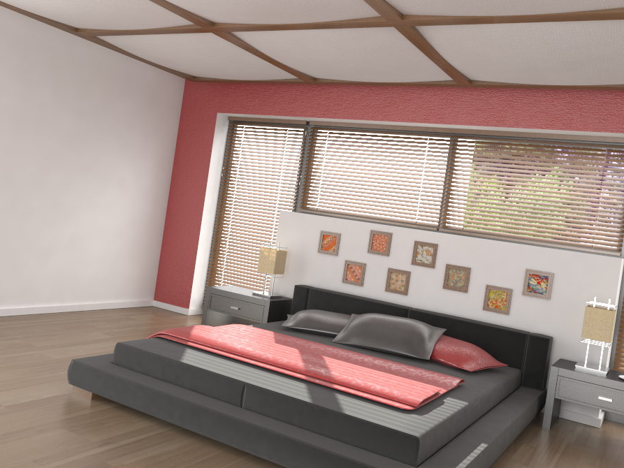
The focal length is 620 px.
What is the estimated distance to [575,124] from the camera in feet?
15.2

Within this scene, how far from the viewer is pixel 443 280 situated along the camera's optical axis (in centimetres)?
497

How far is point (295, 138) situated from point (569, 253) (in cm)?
278

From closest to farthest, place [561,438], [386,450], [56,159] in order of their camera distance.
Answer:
1. [386,450]
2. [561,438]
3. [56,159]

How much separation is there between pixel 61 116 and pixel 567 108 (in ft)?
13.7

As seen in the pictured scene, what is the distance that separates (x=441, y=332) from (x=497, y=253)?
82cm

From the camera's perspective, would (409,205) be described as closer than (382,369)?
No

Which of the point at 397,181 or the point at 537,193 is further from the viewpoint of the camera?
the point at 397,181

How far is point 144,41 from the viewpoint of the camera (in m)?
4.87

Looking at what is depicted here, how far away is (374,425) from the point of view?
8.99 feet

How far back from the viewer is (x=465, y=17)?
334 centimetres

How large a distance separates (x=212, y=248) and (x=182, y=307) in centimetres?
68

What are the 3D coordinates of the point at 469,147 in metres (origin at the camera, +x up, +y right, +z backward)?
(0.73, 1.33, -5.18)

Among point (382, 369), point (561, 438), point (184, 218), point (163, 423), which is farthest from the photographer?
point (184, 218)

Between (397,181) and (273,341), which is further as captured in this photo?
(397,181)

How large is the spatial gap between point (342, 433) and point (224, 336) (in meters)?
1.29

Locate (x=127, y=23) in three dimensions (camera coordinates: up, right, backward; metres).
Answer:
(1.50, -1.31, -4.39)

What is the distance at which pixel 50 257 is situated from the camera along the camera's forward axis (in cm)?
549

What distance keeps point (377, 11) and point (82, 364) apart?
101 inches

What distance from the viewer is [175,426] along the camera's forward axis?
3.23 meters

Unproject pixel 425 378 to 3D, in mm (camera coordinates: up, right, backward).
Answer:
(-839, 656, -3594)

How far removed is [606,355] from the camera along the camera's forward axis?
4.35 m

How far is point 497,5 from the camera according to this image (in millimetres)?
3058
